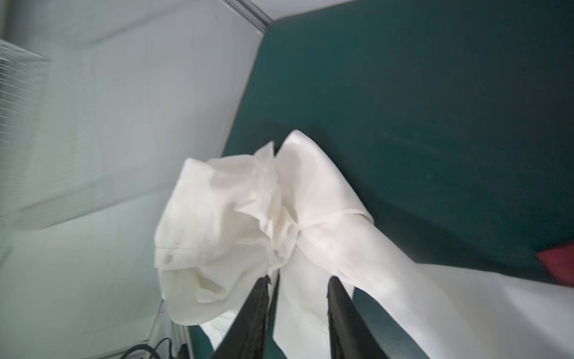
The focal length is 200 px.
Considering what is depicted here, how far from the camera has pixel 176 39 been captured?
0.441 metres

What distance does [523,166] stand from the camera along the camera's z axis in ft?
0.495

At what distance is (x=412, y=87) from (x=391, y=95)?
21mm

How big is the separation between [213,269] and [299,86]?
316 mm

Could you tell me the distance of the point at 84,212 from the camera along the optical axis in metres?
0.475

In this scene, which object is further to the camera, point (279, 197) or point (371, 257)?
point (279, 197)

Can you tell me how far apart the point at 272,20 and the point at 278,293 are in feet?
1.821

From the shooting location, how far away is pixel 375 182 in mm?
229

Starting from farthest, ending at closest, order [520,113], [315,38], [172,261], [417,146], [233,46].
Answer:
[233,46] → [315,38] → [172,261] → [417,146] → [520,113]

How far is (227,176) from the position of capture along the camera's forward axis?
11.12 inches

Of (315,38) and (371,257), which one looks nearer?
(371,257)

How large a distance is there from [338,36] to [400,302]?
0.336 m

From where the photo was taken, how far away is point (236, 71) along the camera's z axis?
0.527 metres

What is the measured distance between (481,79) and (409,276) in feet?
0.567

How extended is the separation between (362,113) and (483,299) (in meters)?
0.199

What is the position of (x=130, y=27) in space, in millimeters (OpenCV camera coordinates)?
(-321, -273, 399)

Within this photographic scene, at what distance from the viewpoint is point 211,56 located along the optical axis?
0.487 metres

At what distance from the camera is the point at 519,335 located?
133 mm

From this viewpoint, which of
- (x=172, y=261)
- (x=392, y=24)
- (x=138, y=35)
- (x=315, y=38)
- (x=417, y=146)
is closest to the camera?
(x=417, y=146)

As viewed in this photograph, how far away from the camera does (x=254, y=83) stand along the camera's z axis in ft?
1.626

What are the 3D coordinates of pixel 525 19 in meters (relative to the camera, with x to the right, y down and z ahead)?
(0.194, -0.120, 0.166)

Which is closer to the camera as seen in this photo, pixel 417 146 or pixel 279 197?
pixel 417 146

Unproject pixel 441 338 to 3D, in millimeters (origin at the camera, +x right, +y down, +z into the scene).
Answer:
(95, 98, 128)
